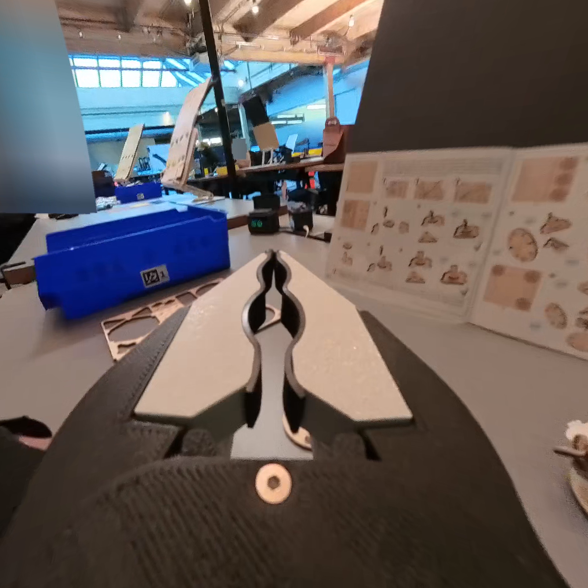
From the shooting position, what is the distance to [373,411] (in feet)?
0.223

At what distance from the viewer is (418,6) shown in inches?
14.54

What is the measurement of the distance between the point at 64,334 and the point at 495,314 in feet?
1.678

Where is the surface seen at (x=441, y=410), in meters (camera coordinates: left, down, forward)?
(-0.032, 0.026, 0.070)

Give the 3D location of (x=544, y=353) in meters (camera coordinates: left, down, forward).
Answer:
(-0.213, 0.050, 0.273)

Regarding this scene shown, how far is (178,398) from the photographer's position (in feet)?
0.221

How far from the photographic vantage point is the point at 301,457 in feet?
0.668

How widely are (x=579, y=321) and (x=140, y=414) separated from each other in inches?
13.12

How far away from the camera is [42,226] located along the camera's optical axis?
119.2 cm

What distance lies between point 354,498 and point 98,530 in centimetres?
4.0

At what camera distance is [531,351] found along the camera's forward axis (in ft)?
0.904

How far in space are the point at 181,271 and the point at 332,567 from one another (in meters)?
0.493

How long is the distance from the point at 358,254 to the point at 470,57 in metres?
0.245

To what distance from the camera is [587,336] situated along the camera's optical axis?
26.0 centimetres

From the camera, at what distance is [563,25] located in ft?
0.897

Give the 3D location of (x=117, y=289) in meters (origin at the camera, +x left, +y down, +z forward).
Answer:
(0.273, -0.007, 0.436)

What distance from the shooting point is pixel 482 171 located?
0.297m

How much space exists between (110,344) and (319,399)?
0.349 metres
